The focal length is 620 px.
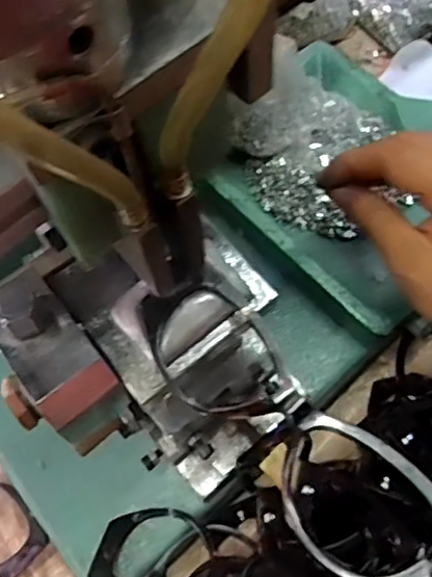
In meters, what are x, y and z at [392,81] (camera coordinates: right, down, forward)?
(0.177, -0.208, 0.607)

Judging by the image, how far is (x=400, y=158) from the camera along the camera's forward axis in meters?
0.321

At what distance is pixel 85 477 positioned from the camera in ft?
1.269

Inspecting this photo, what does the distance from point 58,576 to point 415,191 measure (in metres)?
0.311

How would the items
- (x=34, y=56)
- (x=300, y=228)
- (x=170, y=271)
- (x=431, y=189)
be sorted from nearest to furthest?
(x=34, y=56)
(x=170, y=271)
(x=431, y=189)
(x=300, y=228)

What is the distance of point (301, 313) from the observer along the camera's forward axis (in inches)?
16.68

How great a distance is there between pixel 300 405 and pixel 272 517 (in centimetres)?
12.2

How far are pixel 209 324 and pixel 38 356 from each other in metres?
0.070

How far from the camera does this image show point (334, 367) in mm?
409

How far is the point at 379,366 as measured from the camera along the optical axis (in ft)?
1.487

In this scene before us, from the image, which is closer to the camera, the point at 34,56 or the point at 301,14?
the point at 34,56

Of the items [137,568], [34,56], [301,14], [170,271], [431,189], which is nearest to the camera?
[34,56]

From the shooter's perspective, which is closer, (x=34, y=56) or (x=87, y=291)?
(x=34, y=56)

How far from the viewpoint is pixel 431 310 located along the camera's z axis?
32.2cm

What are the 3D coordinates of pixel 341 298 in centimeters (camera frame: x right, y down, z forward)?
(7.8, 0.6, 39.0)

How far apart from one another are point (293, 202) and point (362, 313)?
91mm

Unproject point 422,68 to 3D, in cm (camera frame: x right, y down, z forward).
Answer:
(21.0, -22.4, 61.4)

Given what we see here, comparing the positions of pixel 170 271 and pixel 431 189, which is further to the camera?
pixel 431 189

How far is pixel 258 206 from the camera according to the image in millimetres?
427

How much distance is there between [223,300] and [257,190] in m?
0.189

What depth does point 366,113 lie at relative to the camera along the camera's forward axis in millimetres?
466

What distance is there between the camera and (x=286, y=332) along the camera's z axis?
41.9cm

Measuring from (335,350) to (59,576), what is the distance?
0.220m
